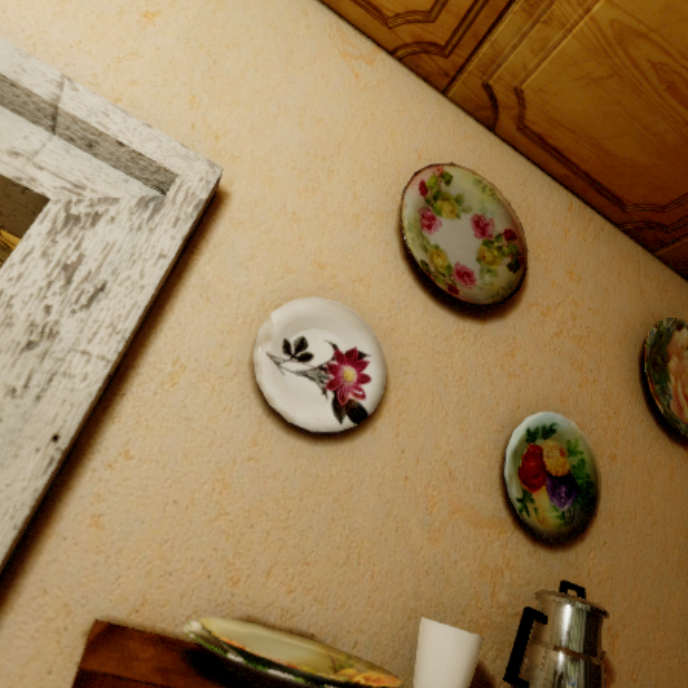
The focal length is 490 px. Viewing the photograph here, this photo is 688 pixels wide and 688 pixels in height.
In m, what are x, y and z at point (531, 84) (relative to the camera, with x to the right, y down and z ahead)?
(0.47, -0.64, 1.26)

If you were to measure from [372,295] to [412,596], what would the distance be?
24.6 inches

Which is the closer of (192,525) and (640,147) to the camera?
(192,525)

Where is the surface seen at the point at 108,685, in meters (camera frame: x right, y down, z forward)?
(-0.23, 0.34, 0.48)

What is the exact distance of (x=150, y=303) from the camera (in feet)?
2.86

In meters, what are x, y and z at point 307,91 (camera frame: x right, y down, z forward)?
(-0.07, -0.56, 1.19)

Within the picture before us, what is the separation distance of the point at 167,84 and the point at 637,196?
4.09 feet

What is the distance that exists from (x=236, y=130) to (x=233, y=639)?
95cm

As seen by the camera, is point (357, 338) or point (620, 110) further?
point (620, 110)

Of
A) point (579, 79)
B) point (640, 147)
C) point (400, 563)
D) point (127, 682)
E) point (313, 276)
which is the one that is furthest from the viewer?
point (640, 147)

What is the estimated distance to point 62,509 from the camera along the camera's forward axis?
29.8 inches

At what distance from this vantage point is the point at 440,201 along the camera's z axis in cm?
123

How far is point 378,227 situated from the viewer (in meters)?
1.15

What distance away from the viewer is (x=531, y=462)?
110cm

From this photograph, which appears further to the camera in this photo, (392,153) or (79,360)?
(392,153)

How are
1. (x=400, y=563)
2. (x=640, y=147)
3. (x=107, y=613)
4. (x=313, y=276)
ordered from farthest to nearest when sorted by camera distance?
1. (x=640, y=147)
2. (x=313, y=276)
3. (x=400, y=563)
4. (x=107, y=613)

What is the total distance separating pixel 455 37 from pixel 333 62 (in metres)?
0.30

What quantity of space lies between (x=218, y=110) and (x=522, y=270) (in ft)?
2.54

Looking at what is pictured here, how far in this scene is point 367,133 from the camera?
48.2 inches

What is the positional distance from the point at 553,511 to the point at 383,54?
121 cm

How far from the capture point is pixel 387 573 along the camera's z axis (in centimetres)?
91

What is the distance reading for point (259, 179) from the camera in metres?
1.07

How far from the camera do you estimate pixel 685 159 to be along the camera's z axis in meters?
1.27
